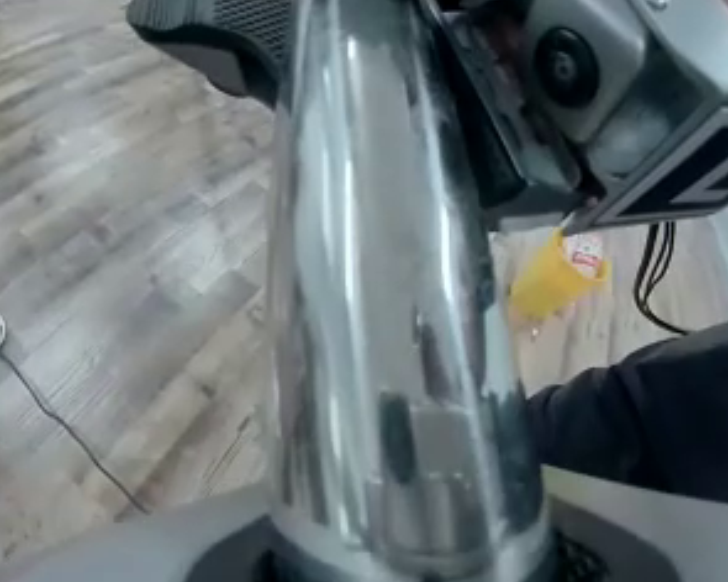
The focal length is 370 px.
Query: The surface at (230, 467) and the surface at (95, 134): distance?
Result: 115.1 centimeters
Query: Taking the surface at (159, 447) as the reference, how far behind it is the surface at (164, 75) in depth?
Result: 68.2 centimeters
Query: How far is the surface at (109, 516) away from the surface at (99, 62)?
Result: 171.2 centimeters
Query: is the surface at (230, 467) further away than 50 centimeters from cam
Result: yes
Query: Is the surface at (220, 368) nearer than 100 centimeters to the camera or not?
Result: yes
Query: What distance separates the surface at (99, 62) from the camera?
Result: 131.5 centimeters
